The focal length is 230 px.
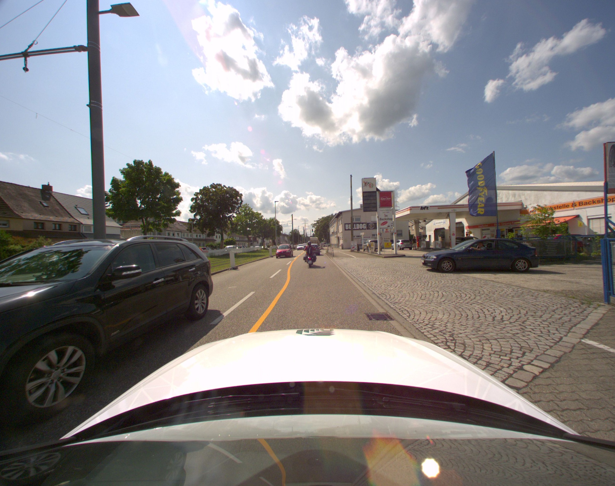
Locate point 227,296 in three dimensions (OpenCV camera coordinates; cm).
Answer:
(-255, 162, 695)

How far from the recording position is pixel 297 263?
56.6 ft

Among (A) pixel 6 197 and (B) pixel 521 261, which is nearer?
(B) pixel 521 261

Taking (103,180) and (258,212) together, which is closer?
(103,180)

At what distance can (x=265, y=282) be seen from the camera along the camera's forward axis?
9.18 m

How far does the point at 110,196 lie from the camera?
2003cm

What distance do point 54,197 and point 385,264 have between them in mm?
46513

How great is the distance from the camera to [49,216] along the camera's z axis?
98.3ft

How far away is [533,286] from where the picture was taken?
638 cm

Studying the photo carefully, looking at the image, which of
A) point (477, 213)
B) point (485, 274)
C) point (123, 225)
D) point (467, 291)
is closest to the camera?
point (467, 291)

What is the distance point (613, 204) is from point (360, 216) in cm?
3163

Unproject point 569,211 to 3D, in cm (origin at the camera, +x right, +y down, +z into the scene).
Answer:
(2262, -260, 2021)

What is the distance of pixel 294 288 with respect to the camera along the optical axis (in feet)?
25.8

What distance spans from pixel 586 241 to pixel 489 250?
894 centimetres

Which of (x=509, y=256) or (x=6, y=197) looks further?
(x=6, y=197)

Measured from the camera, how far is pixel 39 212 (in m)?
29.2

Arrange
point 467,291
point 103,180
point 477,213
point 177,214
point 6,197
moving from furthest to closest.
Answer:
point 6,197 > point 177,214 > point 477,213 > point 103,180 > point 467,291

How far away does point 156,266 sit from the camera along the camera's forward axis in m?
3.53

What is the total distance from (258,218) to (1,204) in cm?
3813

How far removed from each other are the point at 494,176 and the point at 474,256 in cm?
622

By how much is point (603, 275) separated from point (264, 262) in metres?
17.5

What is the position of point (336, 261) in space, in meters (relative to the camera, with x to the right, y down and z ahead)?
(1.93, 1.56, 17.98)

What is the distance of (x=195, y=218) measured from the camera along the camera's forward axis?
1488 inches
